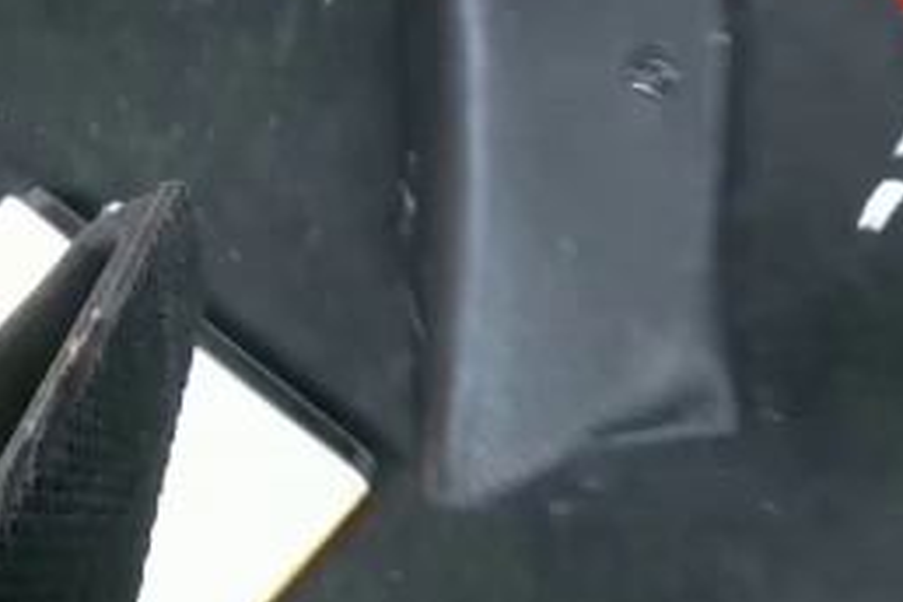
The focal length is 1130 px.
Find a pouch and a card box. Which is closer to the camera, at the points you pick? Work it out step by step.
Pouch: at (551, 145), depth ≈ 21.3 cm
Card box: at (218, 530), depth ≈ 24.4 cm
Depths: 21.3 < 24.4
Answer: pouch
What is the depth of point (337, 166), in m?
0.249
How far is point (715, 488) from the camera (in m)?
0.255
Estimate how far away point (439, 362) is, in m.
0.223
